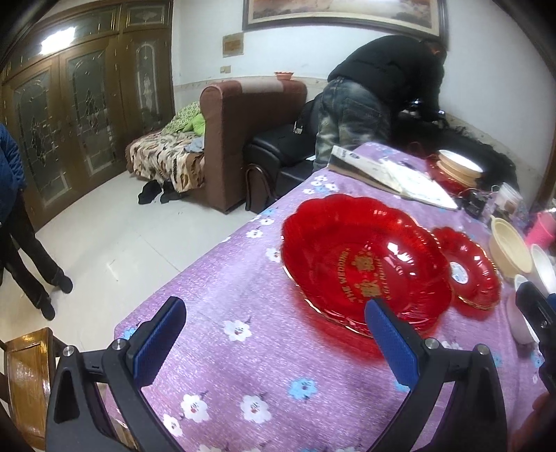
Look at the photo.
Seen from the camera, the point at 154,69 lies at a depth of 1.80 m.
The camera is separated from the point at 117,113 by 1.73 m.
From the point at 117,113 to the point at 154,69 it is 0.76 m.
Looking at the point at 281,347 and the point at 400,371, the camera sits closer to the point at 400,371.
Looking through the camera, the point at 131,139 is about 2.06 m away.
